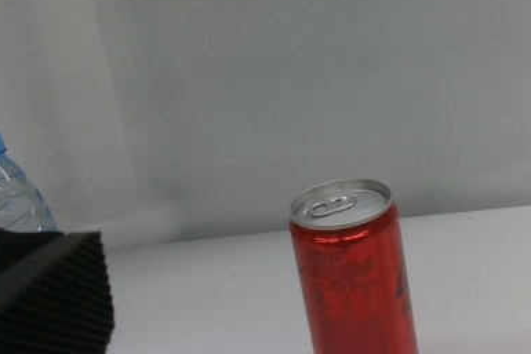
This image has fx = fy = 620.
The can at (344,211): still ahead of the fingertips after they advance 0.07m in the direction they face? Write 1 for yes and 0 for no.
1
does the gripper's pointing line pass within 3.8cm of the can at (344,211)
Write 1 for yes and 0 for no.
0
